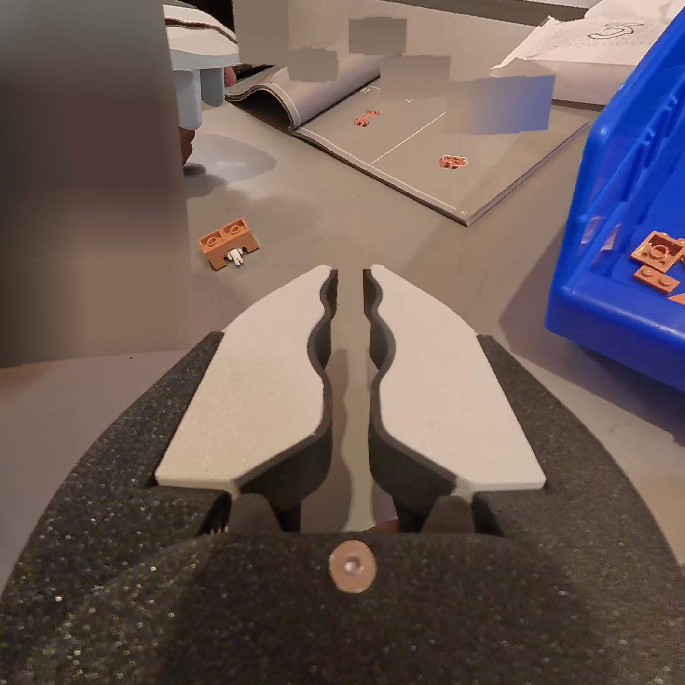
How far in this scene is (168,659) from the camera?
0.047 meters

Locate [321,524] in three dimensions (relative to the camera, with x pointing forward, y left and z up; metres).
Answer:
(0.164, 0.008, -0.070)

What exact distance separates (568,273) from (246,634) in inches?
5.32

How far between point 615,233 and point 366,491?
6.10 inches

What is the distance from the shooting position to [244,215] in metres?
0.279

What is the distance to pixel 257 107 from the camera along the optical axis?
364mm

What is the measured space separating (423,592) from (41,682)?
0.136 ft

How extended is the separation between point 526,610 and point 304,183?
28.4cm

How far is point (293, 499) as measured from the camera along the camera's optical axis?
78 millimetres

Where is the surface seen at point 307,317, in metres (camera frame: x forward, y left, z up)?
(0.100, 0.009, 0.007)

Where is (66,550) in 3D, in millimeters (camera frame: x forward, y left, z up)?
(59, 38, -28)

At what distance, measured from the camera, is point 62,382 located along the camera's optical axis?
23.4 centimetres

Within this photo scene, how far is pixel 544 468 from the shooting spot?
0.068 m

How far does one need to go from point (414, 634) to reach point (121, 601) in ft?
0.113

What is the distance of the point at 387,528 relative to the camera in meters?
0.158

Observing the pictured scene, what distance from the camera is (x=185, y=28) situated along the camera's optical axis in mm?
218

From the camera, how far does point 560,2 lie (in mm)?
345
